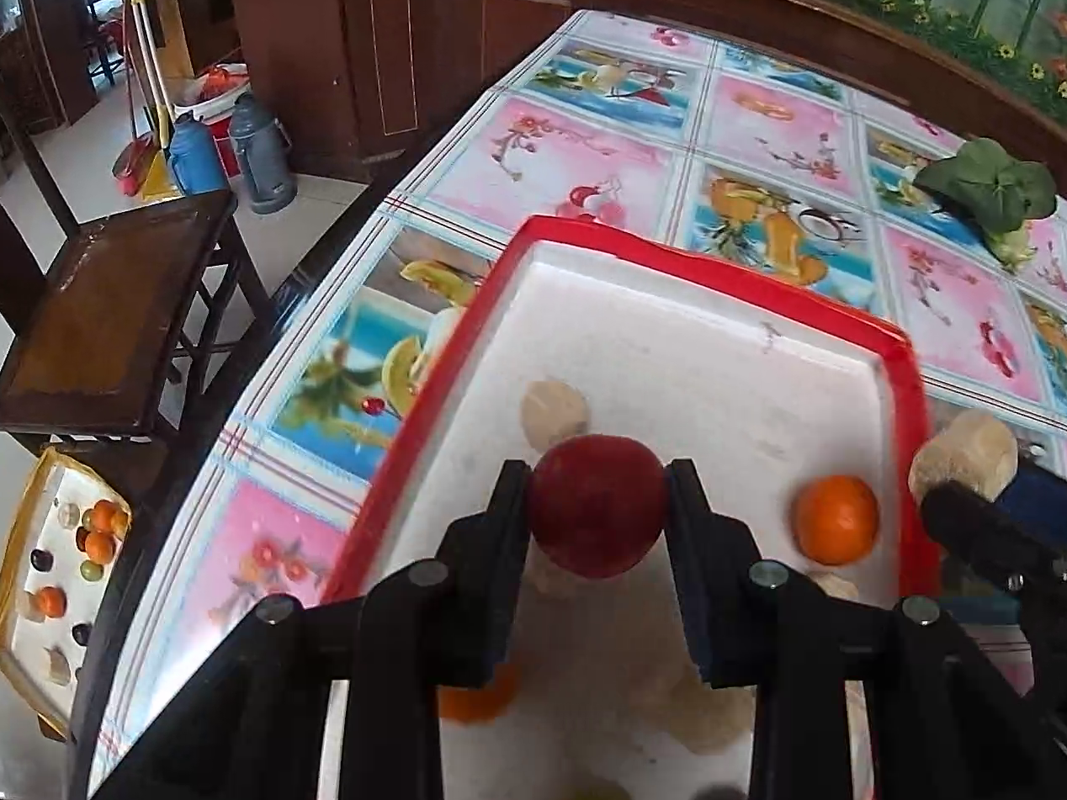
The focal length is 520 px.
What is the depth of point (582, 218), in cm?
28.1
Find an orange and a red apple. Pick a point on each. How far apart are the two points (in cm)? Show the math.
Orange: at (838, 507), depth ≈ 15.9 cm
Red apple: at (600, 489), depth ≈ 10.1 cm
Offset in the image plane ≈ 8.8 cm
Depth offset = 15.9 − 10.1 = 5.8 cm
Distance = √(offset in the image plane² + depth offset²) = √(8.8² + 5.8²) = 10.5 cm
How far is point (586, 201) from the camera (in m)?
0.289
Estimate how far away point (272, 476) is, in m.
0.162
